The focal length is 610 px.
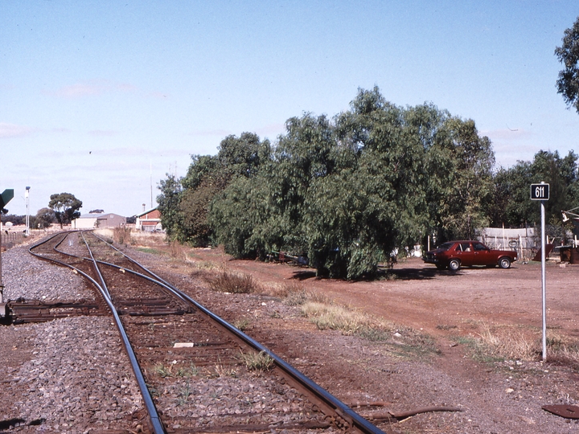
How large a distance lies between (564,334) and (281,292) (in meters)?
8.41

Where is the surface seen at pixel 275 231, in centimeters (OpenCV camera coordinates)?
(-69, 70, 3041)

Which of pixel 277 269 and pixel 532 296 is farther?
pixel 277 269

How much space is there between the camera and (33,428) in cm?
629

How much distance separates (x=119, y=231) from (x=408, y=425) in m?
75.1

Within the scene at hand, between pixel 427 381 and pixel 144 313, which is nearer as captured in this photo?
pixel 427 381

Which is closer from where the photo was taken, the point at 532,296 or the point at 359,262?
the point at 532,296

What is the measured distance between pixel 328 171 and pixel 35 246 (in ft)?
120

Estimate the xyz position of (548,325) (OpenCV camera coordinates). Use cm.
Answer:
(603, 251, 1417)

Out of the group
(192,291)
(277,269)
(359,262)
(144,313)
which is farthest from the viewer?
(277,269)

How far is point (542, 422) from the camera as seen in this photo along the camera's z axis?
22.2ft

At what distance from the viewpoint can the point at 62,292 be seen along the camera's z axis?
62.2ft

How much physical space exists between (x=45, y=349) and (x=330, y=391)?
549 centimetres

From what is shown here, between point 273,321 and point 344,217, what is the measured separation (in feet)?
35.9

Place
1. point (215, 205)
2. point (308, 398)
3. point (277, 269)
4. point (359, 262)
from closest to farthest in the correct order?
point (308, 398) → point (359, 262) → point (277, 269) → point (215, 205)

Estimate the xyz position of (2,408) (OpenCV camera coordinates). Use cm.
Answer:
(-327, 219, 708)

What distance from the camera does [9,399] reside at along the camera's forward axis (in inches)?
294

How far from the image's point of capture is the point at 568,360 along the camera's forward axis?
31.6 ft

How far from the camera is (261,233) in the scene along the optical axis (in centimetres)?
3491

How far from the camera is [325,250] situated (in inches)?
1051

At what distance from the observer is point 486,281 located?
25.6 m

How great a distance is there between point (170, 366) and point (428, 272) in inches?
938

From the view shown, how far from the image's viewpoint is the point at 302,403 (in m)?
6.92
